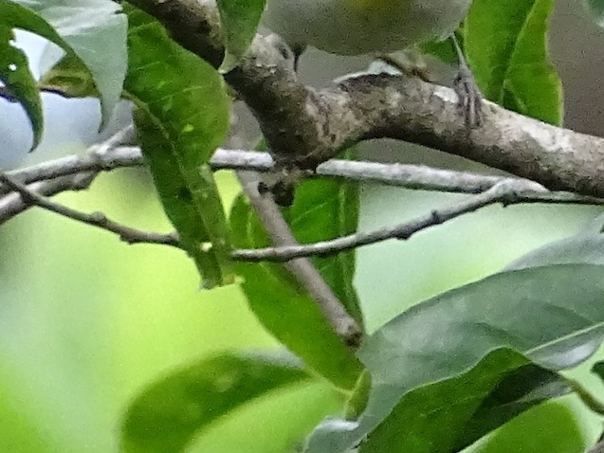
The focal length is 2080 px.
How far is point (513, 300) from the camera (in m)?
0.39
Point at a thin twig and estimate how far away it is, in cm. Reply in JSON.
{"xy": [393, 232], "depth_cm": 40.0}
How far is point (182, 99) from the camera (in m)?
0.36
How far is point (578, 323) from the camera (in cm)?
38.5
